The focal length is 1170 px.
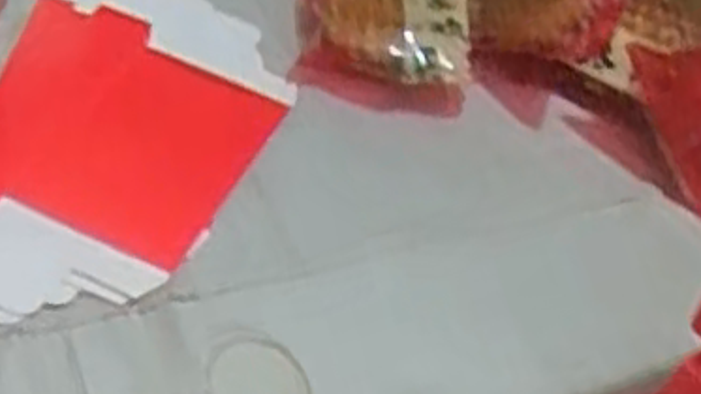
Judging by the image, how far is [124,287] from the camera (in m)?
0.565

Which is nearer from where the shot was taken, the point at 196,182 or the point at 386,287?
the point at 386,287

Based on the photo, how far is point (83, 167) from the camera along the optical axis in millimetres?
660

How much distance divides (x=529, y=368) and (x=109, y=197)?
25.1 centimetres

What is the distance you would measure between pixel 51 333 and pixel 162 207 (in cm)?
14.6

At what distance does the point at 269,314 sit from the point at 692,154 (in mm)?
264

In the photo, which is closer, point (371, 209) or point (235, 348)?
point (235, 348)

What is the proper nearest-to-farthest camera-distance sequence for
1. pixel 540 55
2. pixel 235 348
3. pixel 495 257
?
pixel 235 348, pixel 495 257, pixel 540 55

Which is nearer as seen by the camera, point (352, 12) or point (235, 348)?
point (235, 348)

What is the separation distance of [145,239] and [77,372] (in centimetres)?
15.0

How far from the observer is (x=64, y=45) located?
0.683 metres

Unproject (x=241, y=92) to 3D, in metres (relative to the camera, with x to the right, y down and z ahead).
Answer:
(-0.064, -0.061, 0.687)

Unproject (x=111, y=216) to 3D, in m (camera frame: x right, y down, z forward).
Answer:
(-0.136, 0.012, 0.662)

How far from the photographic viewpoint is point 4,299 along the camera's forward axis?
54.3 cm

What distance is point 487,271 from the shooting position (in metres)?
0.616

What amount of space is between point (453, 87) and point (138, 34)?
0.191m

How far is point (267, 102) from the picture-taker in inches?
27.18

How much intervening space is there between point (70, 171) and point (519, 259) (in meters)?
0.252

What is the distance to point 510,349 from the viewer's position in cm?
58.4

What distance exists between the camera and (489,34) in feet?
2.413

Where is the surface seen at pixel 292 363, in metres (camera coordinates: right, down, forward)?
(-0.028, 0.078, 0.554)

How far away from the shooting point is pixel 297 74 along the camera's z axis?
710 millimetres

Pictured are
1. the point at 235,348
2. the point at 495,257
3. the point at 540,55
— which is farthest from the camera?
the point at 540,55
